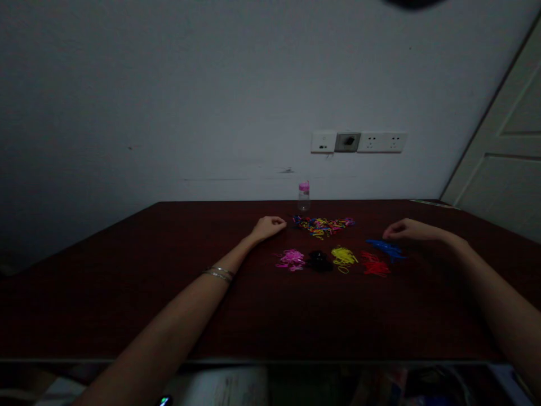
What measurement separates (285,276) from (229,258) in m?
0.12

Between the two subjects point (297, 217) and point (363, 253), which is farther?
point (297, 217)

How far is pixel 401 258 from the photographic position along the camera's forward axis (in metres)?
0.36

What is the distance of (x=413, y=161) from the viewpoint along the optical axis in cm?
60.5

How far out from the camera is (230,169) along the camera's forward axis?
696 mm

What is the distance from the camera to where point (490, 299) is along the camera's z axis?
0.736ft

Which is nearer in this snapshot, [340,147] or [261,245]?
[261,245]

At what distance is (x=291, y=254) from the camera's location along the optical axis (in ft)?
1.32

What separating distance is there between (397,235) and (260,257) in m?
0.32

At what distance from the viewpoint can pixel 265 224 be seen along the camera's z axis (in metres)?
0.47

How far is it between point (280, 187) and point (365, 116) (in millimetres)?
442

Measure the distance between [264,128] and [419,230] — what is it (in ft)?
2.06

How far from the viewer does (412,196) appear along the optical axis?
2.238 ft

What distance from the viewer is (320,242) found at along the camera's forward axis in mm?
441

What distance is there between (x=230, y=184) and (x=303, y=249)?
17.67 inches

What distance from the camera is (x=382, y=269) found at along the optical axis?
0.33 metres

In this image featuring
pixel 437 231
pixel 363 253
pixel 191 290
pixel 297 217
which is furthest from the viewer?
pixel 297 217

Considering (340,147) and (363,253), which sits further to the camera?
(340,147)

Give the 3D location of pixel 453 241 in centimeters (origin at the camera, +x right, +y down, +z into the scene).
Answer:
(33.4, 9.2, 28.3)

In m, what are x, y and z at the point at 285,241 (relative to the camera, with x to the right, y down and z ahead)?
(0.042, 0.134, 0.463)

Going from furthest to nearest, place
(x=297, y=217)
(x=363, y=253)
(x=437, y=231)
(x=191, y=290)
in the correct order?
(x=297, y=217), (x=363, y=253), (x=437, y=231), (x=191, y=290)

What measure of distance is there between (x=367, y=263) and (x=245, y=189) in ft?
1.75

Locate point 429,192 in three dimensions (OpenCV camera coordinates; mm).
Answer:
(674, -59, 668)
